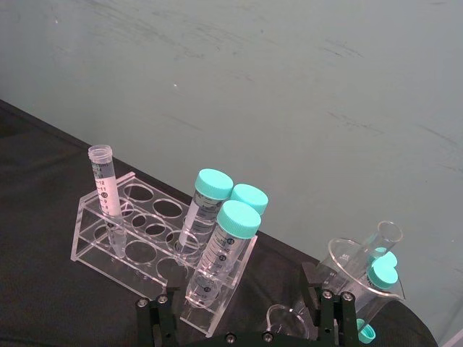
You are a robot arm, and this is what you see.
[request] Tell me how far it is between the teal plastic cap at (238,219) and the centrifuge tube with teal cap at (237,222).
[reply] 0.3 centimeters
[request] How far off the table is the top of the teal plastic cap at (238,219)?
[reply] 14.1 centimeters
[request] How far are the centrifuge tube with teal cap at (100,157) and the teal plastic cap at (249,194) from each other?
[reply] 13.0 centimeters
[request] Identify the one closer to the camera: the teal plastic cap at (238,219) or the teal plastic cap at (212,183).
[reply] the teal plastic cap at (238,219)
